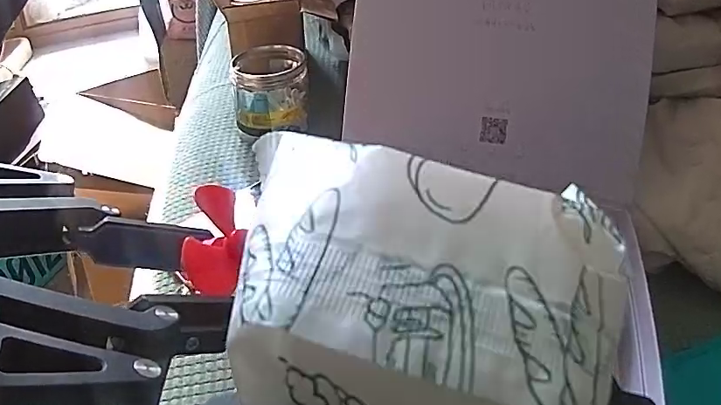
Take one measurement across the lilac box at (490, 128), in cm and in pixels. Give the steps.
Physical size ≈ 22.5 cm
Opposite edges: (344, 125), (642, 133)
Apparent size = sqrt((642 - 344)^2 + (133 - 125)^2) = 298 px
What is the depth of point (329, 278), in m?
0.087
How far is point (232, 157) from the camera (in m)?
0.512
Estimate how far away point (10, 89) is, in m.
0.779
